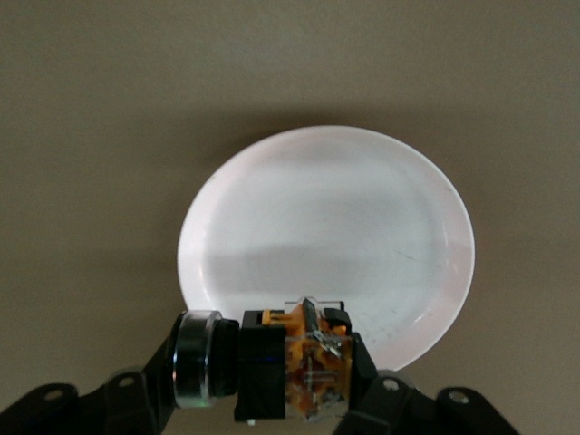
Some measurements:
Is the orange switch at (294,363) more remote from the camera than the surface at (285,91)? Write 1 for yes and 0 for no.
0
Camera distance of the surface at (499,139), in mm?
about 204 millimetres
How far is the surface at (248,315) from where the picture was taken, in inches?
about 5.4 inches
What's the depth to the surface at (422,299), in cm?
about 23.6 centimetres
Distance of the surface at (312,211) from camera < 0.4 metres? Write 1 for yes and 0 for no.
1
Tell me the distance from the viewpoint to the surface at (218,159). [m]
about 0.210 metres
